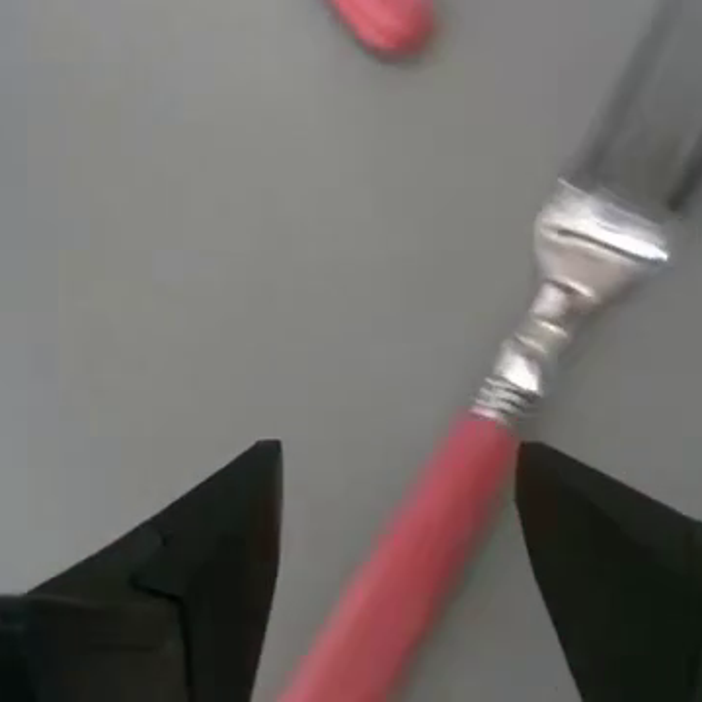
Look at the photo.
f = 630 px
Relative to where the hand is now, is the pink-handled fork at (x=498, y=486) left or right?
right

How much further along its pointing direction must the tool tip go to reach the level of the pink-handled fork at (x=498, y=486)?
I'd say 17 mm.

